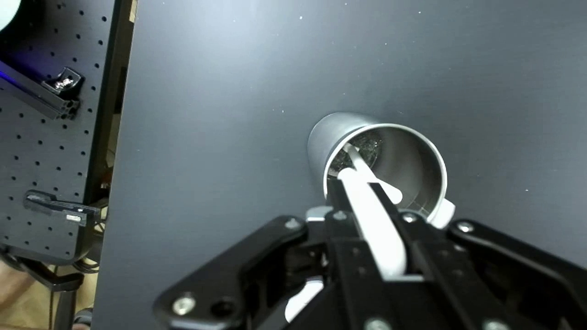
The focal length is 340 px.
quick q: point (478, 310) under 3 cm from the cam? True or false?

False

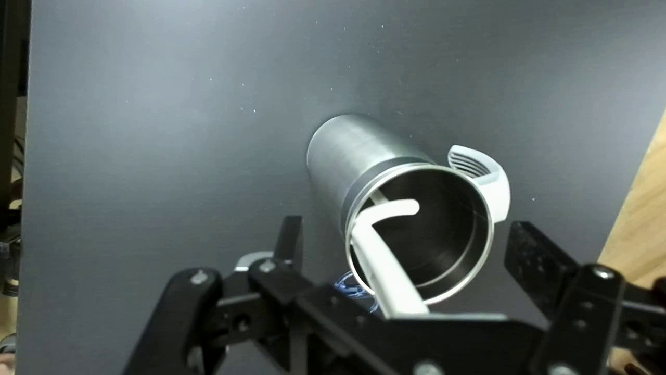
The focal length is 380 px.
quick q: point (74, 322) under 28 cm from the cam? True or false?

False

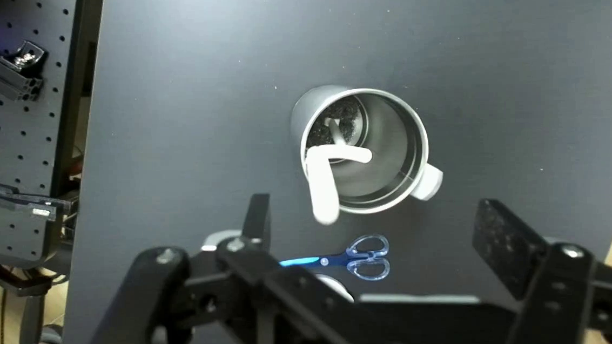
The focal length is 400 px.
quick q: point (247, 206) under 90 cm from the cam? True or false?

True

